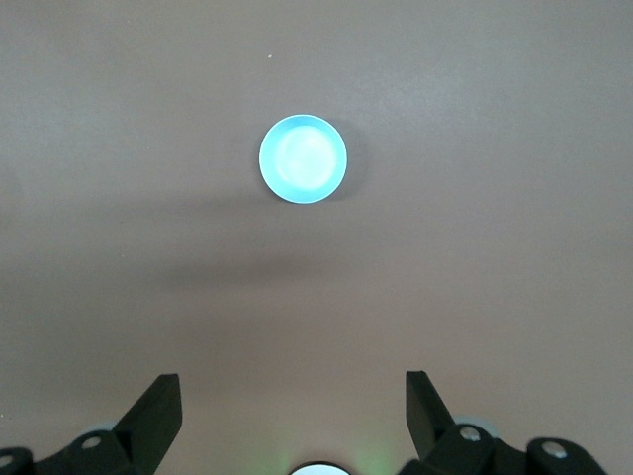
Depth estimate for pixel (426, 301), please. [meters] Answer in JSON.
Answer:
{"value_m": 0.608}
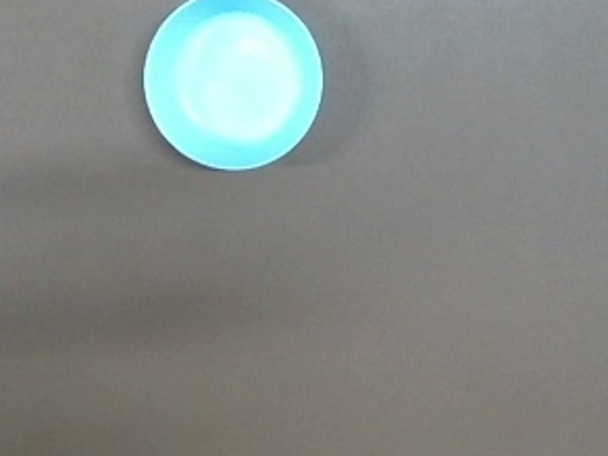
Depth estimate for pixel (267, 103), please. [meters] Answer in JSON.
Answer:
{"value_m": 0.582}
